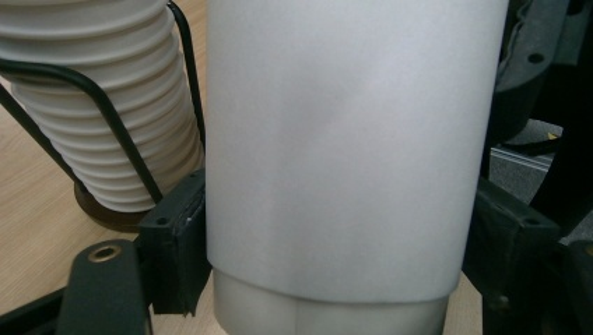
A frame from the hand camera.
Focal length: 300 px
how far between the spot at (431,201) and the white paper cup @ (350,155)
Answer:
Somewhere around 20 millimeters.
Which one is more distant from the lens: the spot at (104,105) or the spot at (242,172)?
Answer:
The spot at (104,105) is the more distant one.
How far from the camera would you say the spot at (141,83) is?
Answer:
155 millimeters or so.
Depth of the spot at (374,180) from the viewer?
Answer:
It's 57 millimeters away.
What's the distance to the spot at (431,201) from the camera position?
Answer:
That's 60 millimeters.
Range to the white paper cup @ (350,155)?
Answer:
Somewhere near 56 millimeters.
